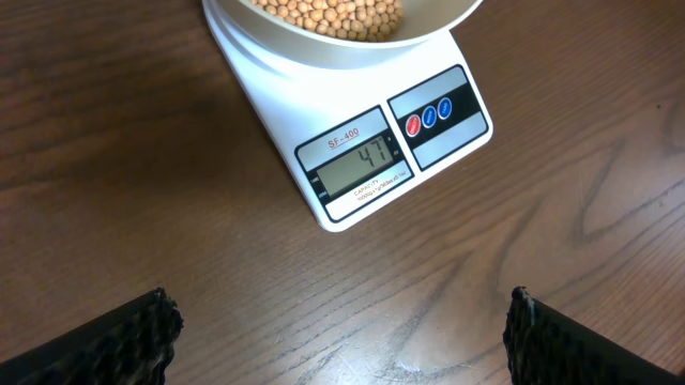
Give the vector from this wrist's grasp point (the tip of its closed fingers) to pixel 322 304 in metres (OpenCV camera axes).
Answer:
(-0.014, 0.040, 0.135)

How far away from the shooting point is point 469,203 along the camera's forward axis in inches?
10.47

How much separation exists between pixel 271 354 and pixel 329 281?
58 millimetres

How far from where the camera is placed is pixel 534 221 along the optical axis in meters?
0.278

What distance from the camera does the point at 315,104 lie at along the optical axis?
0.221 m

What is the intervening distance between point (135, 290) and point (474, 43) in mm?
304

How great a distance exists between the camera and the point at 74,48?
21.1 centimetres

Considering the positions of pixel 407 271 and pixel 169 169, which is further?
pixel 407 271

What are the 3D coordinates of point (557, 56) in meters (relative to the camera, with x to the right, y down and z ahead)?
(0.187, -0.121, 0.304)

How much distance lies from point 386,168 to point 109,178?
0.173 m

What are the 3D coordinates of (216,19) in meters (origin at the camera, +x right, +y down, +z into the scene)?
(-0.078, -0.105, 0.208)

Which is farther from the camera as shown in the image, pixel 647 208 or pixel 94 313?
pixel 647 208

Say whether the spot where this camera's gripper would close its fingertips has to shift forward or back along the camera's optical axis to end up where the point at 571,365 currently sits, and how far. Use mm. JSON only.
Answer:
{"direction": "back", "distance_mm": 23}

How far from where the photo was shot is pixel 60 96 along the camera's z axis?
0.677ft

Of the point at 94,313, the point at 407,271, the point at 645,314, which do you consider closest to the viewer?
the point at 94,313

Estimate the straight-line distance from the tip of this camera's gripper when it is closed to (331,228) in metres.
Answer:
0.128

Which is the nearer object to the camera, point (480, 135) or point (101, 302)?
point (101, 302)

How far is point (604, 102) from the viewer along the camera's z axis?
1.020 feet

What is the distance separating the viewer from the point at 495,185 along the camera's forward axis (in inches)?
10.75

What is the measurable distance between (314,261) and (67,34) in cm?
20.8

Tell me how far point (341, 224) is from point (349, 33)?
117 mm

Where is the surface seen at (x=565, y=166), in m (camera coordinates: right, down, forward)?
(0.186, -0.023, 0.292)

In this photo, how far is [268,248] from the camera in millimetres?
226

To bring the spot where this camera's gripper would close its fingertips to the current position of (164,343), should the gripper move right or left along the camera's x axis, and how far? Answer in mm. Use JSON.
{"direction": "left", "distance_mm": 47}

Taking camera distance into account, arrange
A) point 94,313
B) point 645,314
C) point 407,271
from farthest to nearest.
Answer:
point 645,314 → point 407,271 → point 94,313

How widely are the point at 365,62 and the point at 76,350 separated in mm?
159

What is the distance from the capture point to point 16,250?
0.631ft
